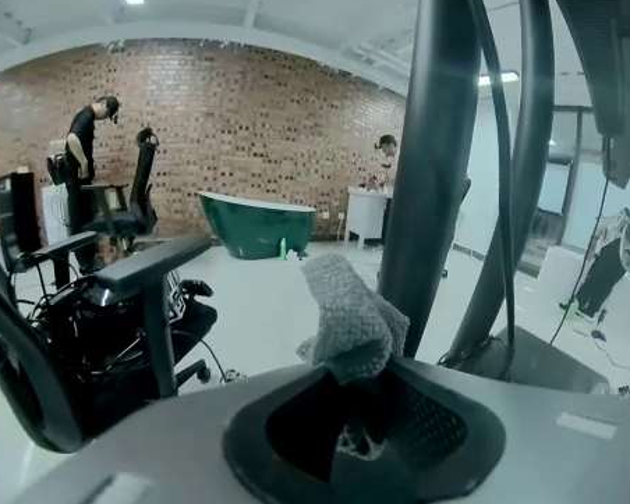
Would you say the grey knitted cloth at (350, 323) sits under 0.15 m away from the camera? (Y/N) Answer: Y
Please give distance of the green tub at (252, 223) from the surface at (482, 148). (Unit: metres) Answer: 3.37 m
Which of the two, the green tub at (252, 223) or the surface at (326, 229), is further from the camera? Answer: The surface at (326, 229)
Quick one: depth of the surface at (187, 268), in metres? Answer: 2.08 m
